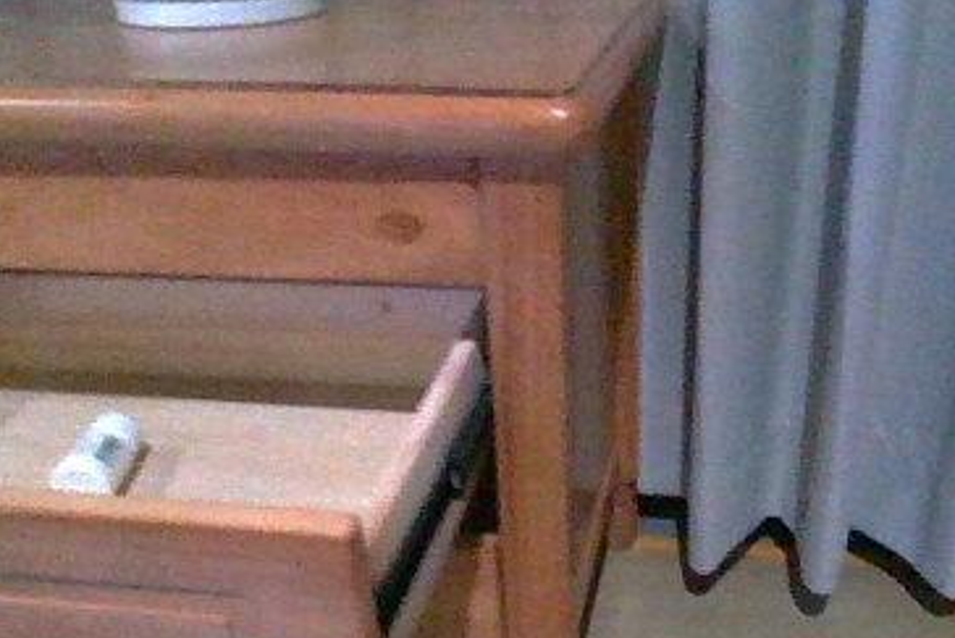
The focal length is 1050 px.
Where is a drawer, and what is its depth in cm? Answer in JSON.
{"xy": [98, 586], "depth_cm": 37.7}
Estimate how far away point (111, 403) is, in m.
0.606
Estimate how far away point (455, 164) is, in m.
0.467
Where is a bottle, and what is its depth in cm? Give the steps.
Pixel: (98, 452)
Edges: (76, 440), (127, 481)
Size in pixels = sqrt((127 - 76)^2 + (481 - 440)^2) = 65 px
True size ≈ 3.1 cm
Depth = focal length * true size / size in pixels = 1050 * 3.1 / 65 = 50.1 cm
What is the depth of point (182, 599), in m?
0.373
